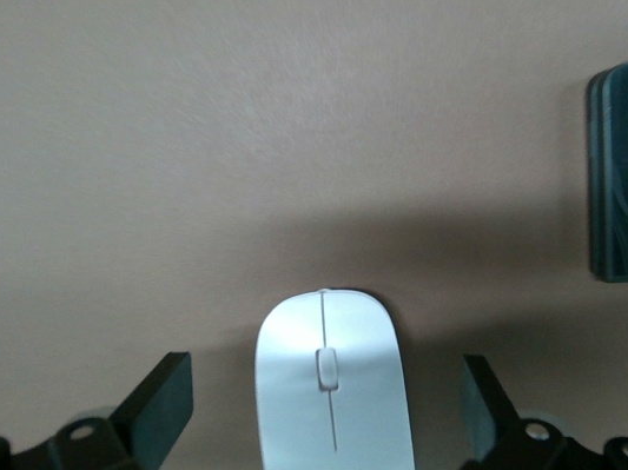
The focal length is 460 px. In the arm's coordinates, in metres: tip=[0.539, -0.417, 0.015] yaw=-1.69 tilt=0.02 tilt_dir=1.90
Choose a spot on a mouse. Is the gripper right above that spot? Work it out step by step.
Mouse: at (330, 378)
Going straight down, the gripper lands at: (330, 348)
Gap right in the image ~ 0.000 m
Gap up in the image ~ -0.012 m
Image right, in the arm's axes = (cos(yaw), sin(yaw)) = (cos(-1.69), sin(-1.69)) = (-0.119, -0.993)
Image up, in the arm's axes = (-sin(yaw), cos(yaw)) = (0.993, -0.119)
Move = gap right * image right + gap up * image up = 0.000 * (-0.119, -0.993) + (-0.012) * (0.993, -0.119) = (-0.012, 0.001) m
Goal = tip + move = (0.539, -0.417) + (-0.012, 0.001) = (0.527, -0.416) m
Length of the move = sqrt((-0.012)**2 + 0.001**2) = 0.012 m
Lined up (within 0.02 m)? 0.012 < 0.02, so yes
